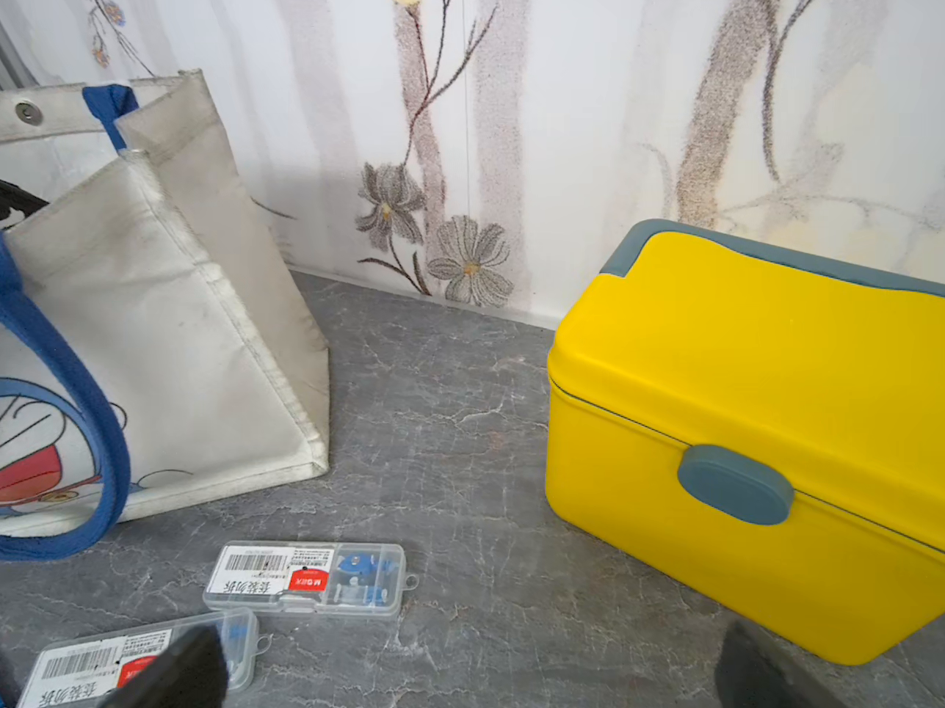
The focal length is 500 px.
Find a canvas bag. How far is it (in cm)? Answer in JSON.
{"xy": [82, 378], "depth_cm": 24.1}
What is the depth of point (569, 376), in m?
0.258
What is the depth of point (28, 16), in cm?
57.6
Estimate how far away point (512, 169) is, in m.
0.450
